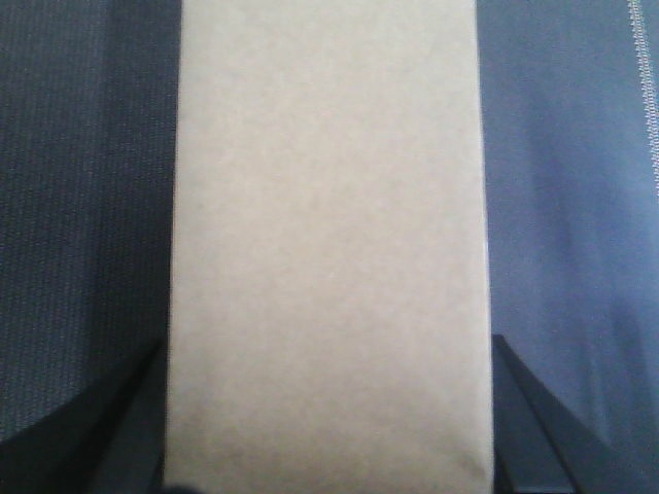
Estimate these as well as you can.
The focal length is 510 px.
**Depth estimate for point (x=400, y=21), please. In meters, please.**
0.080 m.

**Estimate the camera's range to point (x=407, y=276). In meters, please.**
0.073 m.

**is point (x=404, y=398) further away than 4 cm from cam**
Yes.

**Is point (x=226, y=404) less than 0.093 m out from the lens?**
Yes.

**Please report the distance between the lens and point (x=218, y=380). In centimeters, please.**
7.1 cm.

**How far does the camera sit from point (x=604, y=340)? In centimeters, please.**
34.0 cm.

